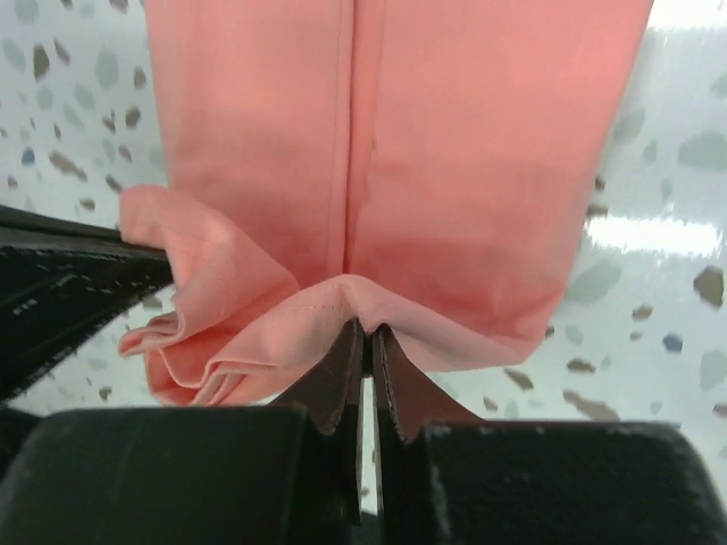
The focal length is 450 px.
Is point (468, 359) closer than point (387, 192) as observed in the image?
Yes

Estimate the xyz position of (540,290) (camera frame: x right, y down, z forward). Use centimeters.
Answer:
(7.9, 0.5, 21.1)

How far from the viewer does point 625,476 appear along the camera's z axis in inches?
1.23

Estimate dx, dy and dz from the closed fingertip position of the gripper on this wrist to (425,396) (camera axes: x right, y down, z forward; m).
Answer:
(0.011, 0.004, -0.065)

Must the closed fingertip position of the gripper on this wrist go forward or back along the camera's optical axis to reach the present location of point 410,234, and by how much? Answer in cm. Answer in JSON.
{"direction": "forward", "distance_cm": 7.2}

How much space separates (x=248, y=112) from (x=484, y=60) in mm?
117

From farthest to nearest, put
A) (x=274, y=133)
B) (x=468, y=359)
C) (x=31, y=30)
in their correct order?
(x=31, y=30) > (x=274, y=133) > (x=468, y=359)

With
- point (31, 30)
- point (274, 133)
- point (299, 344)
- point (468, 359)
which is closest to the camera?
point (299, 344)

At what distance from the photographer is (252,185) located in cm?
24.2

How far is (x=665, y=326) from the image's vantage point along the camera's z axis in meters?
0.204

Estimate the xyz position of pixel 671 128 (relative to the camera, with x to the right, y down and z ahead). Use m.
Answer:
(0.118, -0.060, 0.174)

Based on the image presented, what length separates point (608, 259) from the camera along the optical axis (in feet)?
0.659

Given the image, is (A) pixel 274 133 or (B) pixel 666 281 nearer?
(B) pixel 666 281

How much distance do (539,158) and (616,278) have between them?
2.61 inches

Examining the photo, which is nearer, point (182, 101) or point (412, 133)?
point (412, 133)

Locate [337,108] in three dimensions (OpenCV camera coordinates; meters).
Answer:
(-0.017, -0.081, 0.212)

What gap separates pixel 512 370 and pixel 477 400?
2.9 centimetres

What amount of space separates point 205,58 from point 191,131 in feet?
0.124

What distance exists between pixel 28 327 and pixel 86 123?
172mm

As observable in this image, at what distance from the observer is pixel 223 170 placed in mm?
244

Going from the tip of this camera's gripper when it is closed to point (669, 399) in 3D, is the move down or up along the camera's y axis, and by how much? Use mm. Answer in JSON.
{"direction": "down", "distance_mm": 41}

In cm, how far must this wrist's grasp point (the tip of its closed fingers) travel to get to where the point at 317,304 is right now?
2.2

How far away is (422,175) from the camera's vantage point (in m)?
0.211

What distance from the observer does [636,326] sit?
0.683 feet

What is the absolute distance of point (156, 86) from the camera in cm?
23.6

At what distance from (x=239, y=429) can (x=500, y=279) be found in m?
0.195

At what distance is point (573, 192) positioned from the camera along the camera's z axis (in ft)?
0.628
